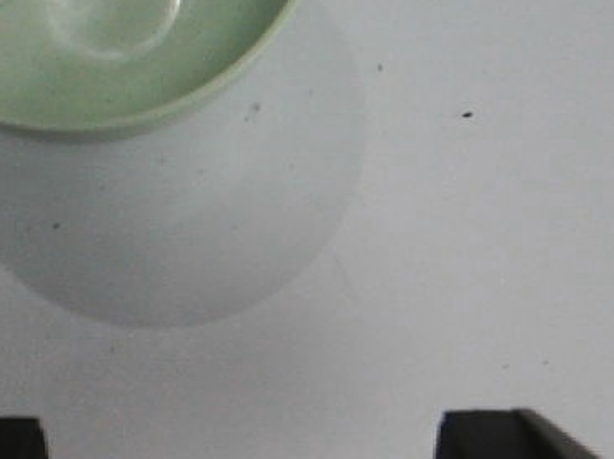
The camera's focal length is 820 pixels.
farther from camera: the spot at pixel (x=87, y=286) than the spot at pixel (x=19, y=431)? Yes or no?
Answer:
Yes.
What's the camera's distance to the spot at pixel (x=426, y=348), in mm?
Answer:
267
Q: distance between the spot at pixel (x=87, y=286) and the spot at pixel (x=586, y=158), in mm?
Answer:
172
Is the spot at pixel (x=245, y=328) out past 100 mm from the camera? Yes or no?
Answer:
Yes.
Report the depth value at the spot at pixel (x=586, y=158). Report lengths in mm.
Answer:
290
